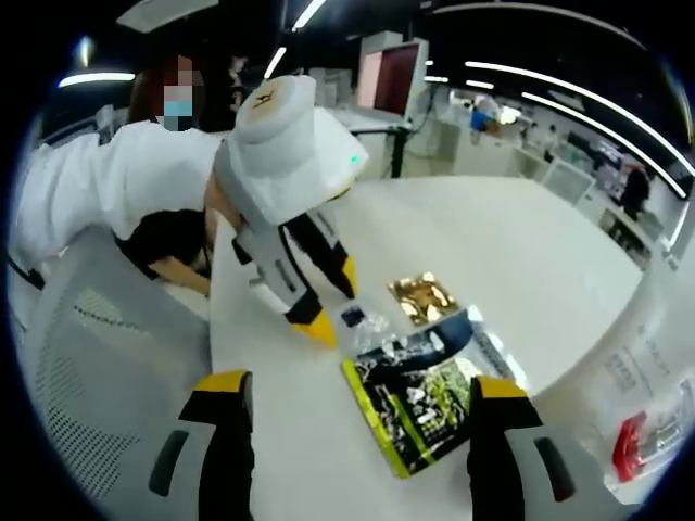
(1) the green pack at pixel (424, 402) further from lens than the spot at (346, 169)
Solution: Yes.
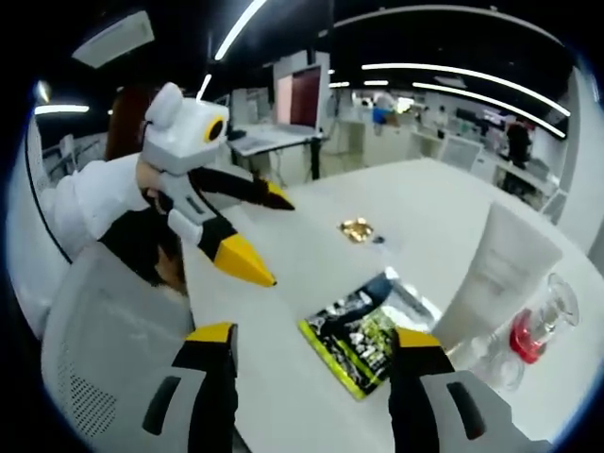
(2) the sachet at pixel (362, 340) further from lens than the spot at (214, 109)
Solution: Yes.
